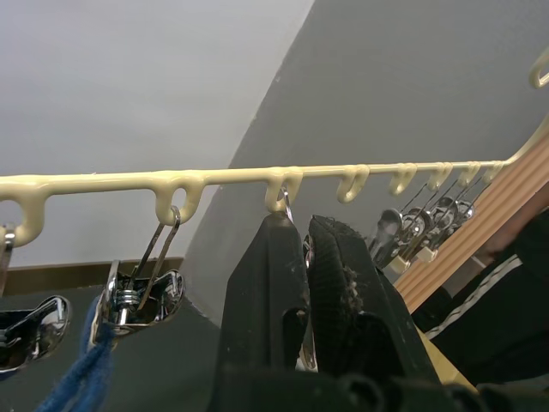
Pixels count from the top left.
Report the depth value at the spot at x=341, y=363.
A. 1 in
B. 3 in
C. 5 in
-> B. 3 in
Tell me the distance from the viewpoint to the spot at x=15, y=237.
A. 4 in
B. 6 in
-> A. 4 in
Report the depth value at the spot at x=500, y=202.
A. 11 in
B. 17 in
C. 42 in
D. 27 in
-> B. 17 in
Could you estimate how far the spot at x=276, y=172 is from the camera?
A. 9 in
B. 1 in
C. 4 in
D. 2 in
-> C. 4 in
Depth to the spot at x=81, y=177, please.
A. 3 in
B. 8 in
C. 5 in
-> A. 3 in
